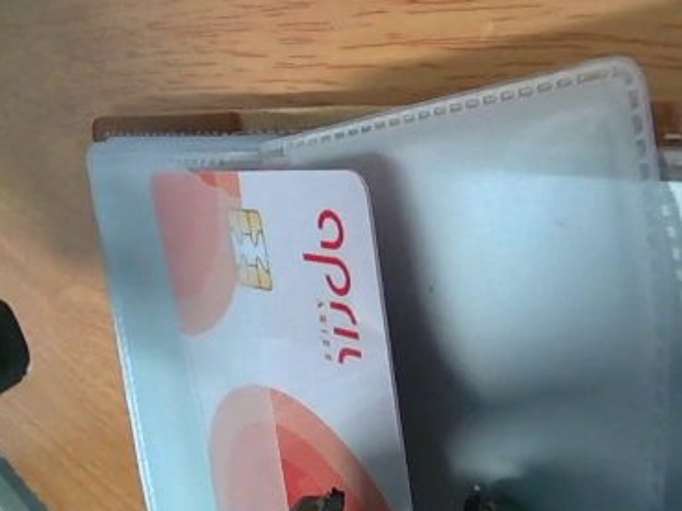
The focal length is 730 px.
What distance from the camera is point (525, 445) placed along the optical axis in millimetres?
81

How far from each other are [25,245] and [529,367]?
20.0 centimetres

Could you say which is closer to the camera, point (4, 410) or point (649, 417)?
point (649, 417)

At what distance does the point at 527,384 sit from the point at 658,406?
0.048 ft

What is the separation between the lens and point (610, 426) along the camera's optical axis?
0.07 metres

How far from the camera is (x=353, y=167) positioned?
9.0 centimetres

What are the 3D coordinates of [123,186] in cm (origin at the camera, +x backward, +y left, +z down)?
(-12.9, 3.7, -1.2)

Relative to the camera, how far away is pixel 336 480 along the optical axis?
0.10m

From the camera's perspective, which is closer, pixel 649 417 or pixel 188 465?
pixel 649 417

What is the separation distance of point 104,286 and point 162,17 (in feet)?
0.26

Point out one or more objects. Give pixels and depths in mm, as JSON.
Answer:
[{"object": "sleeve", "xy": [162, 371], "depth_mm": 137}]

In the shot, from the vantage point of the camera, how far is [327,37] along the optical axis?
0.10m

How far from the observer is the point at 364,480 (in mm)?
95

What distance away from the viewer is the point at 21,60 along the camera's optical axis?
7.96 inches

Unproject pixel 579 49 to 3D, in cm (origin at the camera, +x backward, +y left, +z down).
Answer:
(-7.4, -2.4, -2.1)

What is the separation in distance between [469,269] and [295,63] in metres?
0.05

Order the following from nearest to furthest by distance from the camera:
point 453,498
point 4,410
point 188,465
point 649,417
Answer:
point 649,417 → point 453,498 → point 188,465 → point 4,410

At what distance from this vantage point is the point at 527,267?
0.08m
